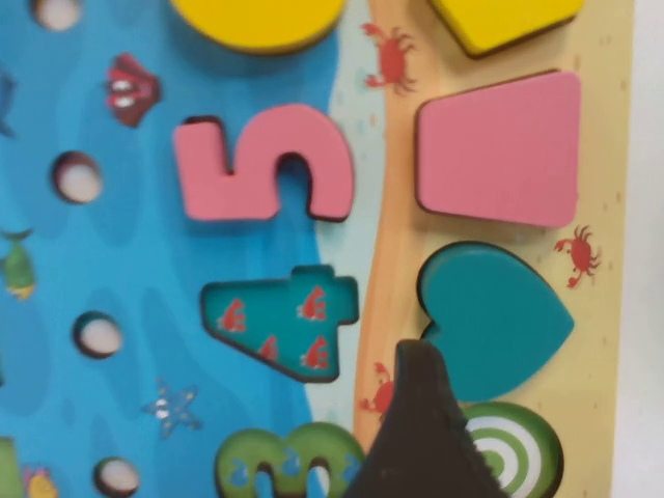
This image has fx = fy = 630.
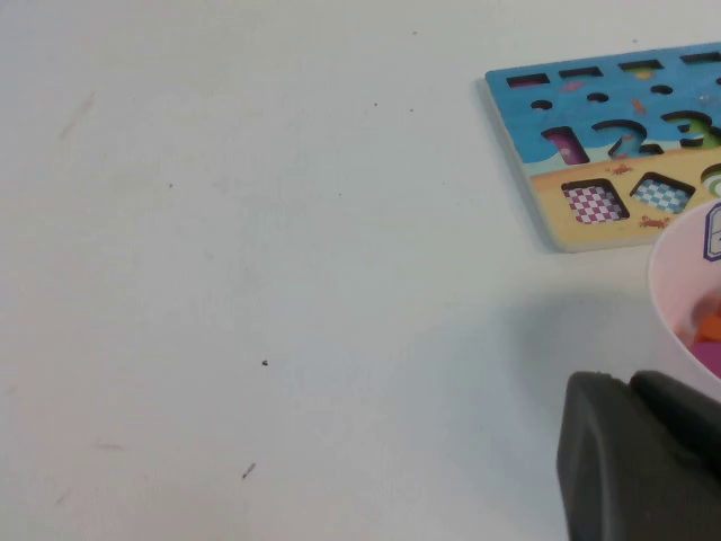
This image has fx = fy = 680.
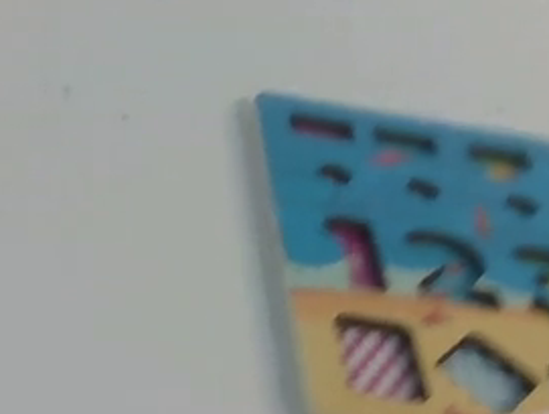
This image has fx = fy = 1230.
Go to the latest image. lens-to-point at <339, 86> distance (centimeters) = 46.9
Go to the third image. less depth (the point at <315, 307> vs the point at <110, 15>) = point at <315, 307>
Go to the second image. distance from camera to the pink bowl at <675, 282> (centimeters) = 24.5
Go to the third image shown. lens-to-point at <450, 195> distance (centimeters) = 41.4
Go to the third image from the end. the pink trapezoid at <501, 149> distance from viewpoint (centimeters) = 13.2
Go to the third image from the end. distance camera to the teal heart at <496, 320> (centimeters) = 14.1
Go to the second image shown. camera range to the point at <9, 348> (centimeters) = 29.3
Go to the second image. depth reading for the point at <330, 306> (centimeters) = 29.0
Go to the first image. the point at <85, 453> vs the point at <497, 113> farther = point at <85, 453>
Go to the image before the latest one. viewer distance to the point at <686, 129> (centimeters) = 34.9
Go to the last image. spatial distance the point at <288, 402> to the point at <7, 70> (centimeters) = 17.1
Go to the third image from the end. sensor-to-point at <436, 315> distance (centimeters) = 14.2
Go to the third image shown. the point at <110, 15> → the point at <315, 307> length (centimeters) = 17.9
